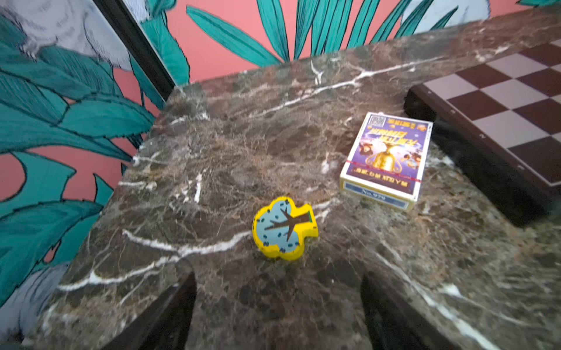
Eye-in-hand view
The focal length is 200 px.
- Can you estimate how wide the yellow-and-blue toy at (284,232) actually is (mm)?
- 48 mm
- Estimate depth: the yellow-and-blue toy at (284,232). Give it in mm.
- 163 mm
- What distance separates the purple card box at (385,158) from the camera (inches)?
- 7.0 in
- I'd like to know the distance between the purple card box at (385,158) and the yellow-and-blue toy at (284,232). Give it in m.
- 0.110 m
